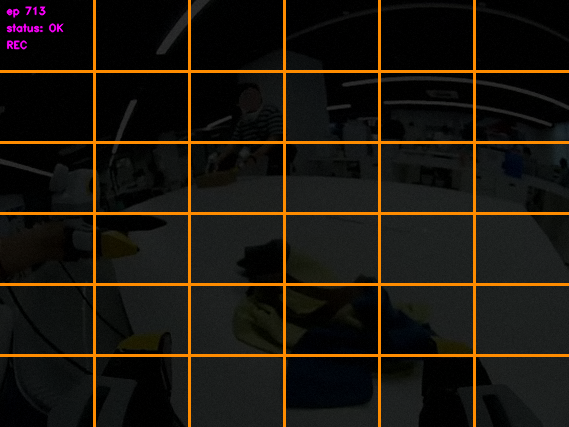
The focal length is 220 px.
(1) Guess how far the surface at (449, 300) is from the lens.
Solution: 24.4 cm
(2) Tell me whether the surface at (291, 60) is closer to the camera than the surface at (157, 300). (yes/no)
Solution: no
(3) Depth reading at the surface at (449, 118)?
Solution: 426.5 cm
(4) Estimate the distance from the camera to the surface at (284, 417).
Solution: 13.8 cm
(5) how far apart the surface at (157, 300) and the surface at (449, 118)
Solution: 661.6 cm
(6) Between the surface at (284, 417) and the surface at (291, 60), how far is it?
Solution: 352.9 cm
